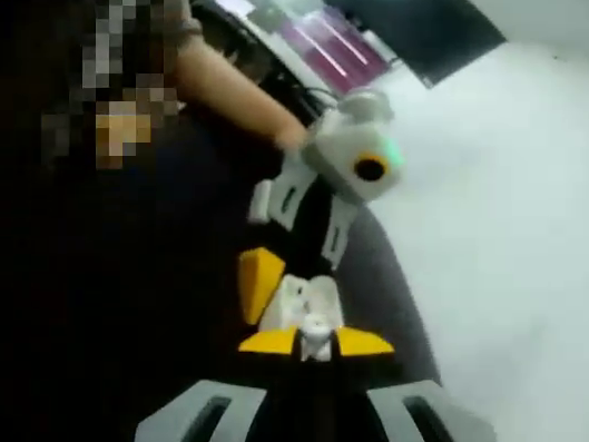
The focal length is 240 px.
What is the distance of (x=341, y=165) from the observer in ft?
0.570

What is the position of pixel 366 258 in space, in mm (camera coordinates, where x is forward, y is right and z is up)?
(435, 138, -73)

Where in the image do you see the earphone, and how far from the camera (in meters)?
[316,341], 0.120 meters

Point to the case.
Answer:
(300, 303)

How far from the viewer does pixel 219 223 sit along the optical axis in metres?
0.175

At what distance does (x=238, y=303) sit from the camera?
0.473ft

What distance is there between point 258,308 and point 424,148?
1017 millimetres

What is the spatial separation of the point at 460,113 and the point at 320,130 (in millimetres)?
1063

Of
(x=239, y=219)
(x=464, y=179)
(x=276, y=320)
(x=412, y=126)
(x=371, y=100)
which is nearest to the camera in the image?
(x=276, y=320)

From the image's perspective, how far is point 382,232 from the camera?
0.774 m

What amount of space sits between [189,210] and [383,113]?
0.164 meters

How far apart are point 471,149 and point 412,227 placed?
399 mm

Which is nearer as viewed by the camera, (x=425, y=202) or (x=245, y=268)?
(x=245, y=268)

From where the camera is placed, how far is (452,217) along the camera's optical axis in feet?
2.067

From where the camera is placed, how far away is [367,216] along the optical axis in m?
0.717

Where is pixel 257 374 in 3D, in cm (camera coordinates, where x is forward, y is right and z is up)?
(6.7, -1.4, -5.2)

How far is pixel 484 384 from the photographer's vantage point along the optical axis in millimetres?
301

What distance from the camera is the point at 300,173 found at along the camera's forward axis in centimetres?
18.2

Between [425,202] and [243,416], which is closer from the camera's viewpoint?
[243,416]
